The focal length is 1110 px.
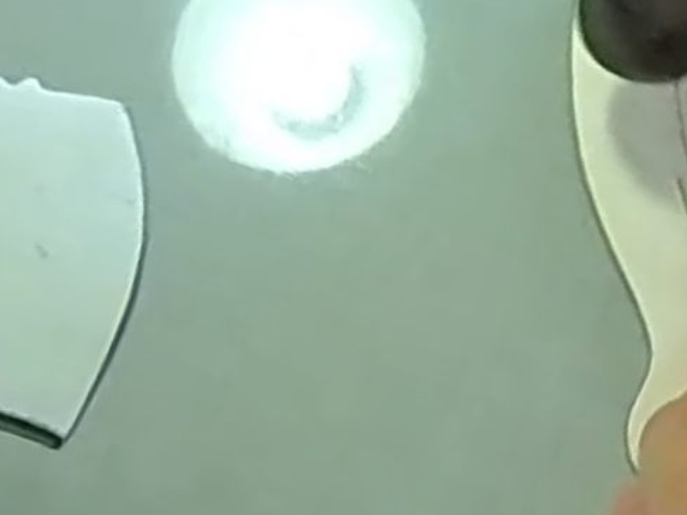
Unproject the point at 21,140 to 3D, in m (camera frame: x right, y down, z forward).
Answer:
(-0.072, -0.026, 0.262)

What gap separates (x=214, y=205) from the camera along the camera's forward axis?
253mm

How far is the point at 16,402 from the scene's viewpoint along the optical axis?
0.247 meters

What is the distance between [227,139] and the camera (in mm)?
257

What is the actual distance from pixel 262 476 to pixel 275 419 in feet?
0.040

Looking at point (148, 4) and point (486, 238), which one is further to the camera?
point (148, 4)

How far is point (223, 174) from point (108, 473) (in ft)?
0.231

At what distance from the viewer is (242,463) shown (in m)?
0.238

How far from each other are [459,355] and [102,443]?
7.9cm

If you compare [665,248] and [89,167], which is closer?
[665,248]

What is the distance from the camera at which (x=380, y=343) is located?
9.49 inches

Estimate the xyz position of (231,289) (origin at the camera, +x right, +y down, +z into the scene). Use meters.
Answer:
(-0.024, 0.007, 0.248)

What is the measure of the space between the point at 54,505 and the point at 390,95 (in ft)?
0.381

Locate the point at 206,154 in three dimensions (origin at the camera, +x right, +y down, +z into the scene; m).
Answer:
(-0.031, -0.023, 0.256)

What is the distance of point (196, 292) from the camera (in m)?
0.249

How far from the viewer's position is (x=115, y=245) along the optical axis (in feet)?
0.829

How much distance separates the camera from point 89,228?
0.254 metres

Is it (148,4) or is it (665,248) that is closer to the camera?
(665,248)

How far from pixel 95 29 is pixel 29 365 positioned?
3.14 inches

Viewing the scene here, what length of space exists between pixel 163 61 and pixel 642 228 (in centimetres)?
11.6

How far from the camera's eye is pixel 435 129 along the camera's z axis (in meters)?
0.250
